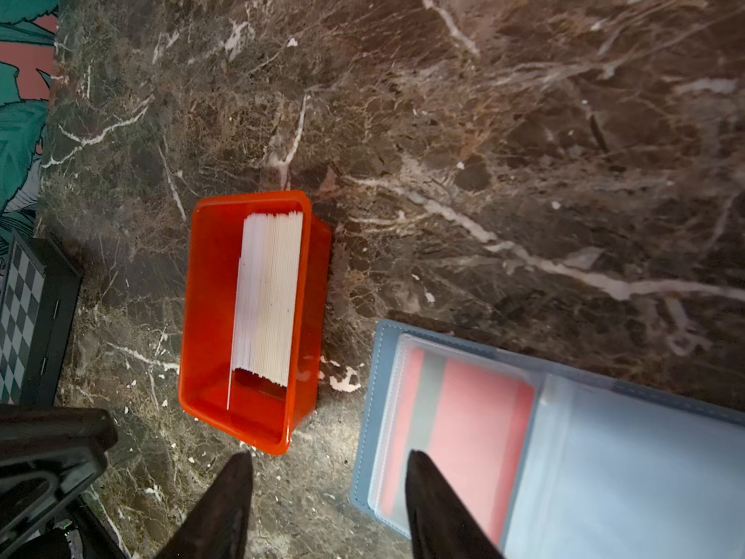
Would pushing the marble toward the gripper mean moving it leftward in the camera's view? Yes
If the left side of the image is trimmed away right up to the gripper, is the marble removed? No
